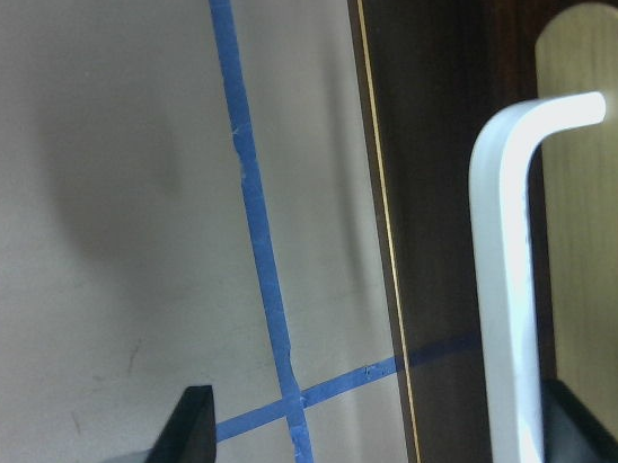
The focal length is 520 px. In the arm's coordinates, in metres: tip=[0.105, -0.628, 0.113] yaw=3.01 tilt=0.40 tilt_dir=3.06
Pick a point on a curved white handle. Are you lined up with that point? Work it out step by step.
Curved white handle: pixel (502, 274)
Spot straight below the gripper: (267, 301)
Offset right in the image ≈ 0.019 m
Offset up in the image ≈ 0.043 m
Image right, in the arm's axes = (cos(yaw), sin(yaw)) = (cos(3.01), sin(3.01)) = (-0.991, 0.131)
Image up, in the arm's axes = (-sin(yaw), cos(yaw)) = (-0.131, -0.991)
Move = offset right × image right + offset up × image up = 0.019 × (-0.991, 0.131) + 0.043 × (-0.131, -0.991) = (-0.024, -0.040) m
Goal = tip + move = (0.105, -0.628) + (-0.024, -0.040) = (0.081, -0.668) m
Distance to move = √((-0.024)² + (-0.040)²) = 0.047 m
Lined up (within 0.02 m)? 0.047 ≥ 0.02, so no
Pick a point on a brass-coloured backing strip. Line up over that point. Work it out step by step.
Brass-coloured backing strip: pixel (598, 217)
Spot straight below the gripper: (267, 301)
Offset right in the image ≈ 0.044 m
Offset up in the image ≈ 0.055 m
Image right, in the arm's axes = (cos(yaw), sin(yaw)) = (cos(3.01), sin(3.01)) = (-0.991, 0.131)
Image up, in the arm's axes = (-sin(yaw), cos(yaw)) = (-0.131, -0.991)
Move = offset right × image right + offset up × image up = 0.044 × (-0.991, 0.131) + 0.055 × (-0.131, -0.991) = (-0.051, -0.049) m
Goal = tip + move = (0.105, -0.628) + (-0.051, -0.049) = (0.054, -0.677) m
Distance to move = √((-0.051)² + (-0.049)²) = 0.071 m
Already lined up (within 0.02 m)? 0.071 ≥ 0.02, so no
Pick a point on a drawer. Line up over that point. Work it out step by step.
Drawer: pixel (440, 160)
Spot straight below the gripper: (267, 301)
Offset right in the image ≈ 0.055 m
Offset up in the image ≈ 0.070 m
Image right, in the arm's axes = (cos(yaw), sin(yaw)) = (cos(3.01), sin(3.01)) = (-0.991, 0.131)
Image up, in the arm's axes = (-sin(yaw), cos(yaw)) = (-0.131, -0.991)
Move = offset right × image right + offset up × image up = 0.055 × (-0.991, 0.131) + 0.070 × (-0.131, -0.991) = (-0.064, -0.062) m
Goal = tip + move = (0.105, -0.628) + (-0.064, -0.062) = (0.041, -0.690) m
Distance to move = √((-0.064)² + (-0.062)²) = 0.089 m
Already lined up (within 0.02 m)? 0.089 ≥ 0.02, so no
